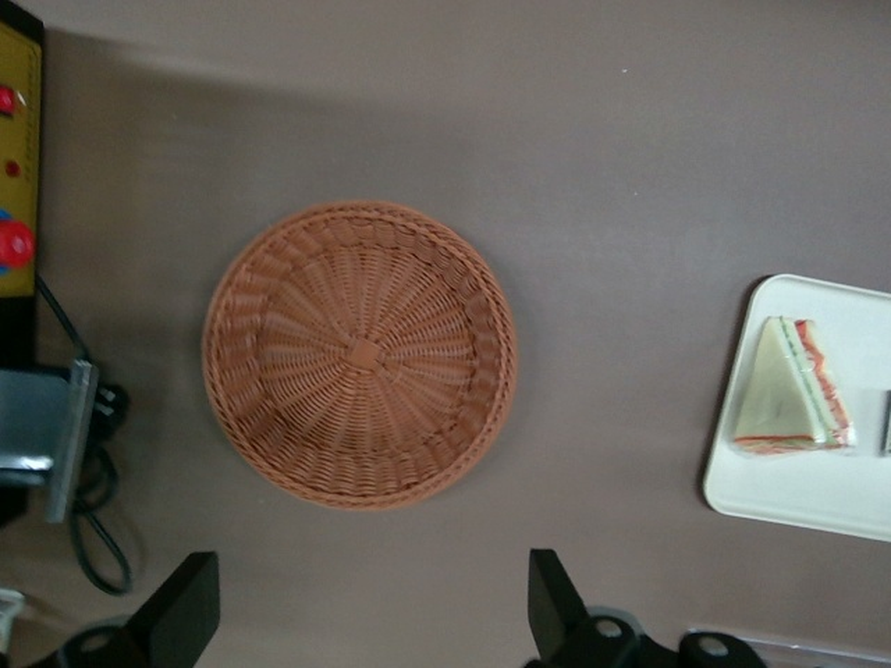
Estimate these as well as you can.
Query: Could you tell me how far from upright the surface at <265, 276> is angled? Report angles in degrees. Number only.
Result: 43
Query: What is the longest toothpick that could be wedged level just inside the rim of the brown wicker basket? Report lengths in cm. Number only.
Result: 27.0
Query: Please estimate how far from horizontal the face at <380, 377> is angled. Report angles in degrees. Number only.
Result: 1
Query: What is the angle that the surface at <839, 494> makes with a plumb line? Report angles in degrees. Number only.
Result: 89
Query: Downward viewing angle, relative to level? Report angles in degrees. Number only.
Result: 85
